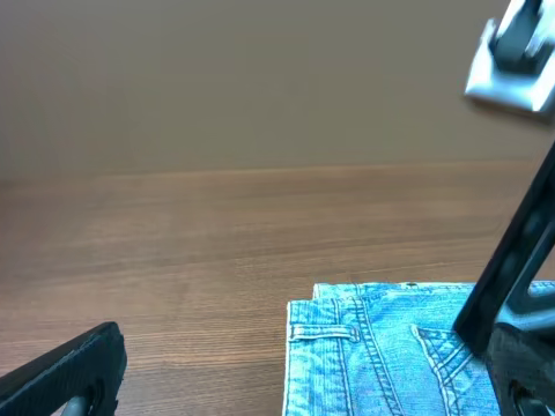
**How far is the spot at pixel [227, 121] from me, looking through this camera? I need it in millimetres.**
Approximately 575mm.

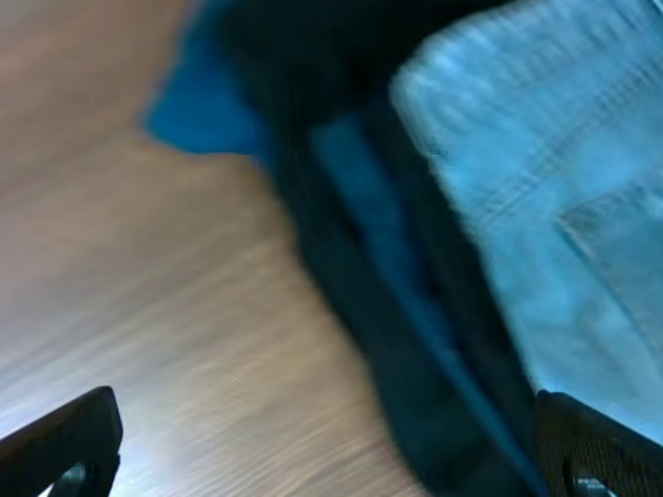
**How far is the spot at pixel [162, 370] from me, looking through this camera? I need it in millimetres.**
Approximately 282mm.

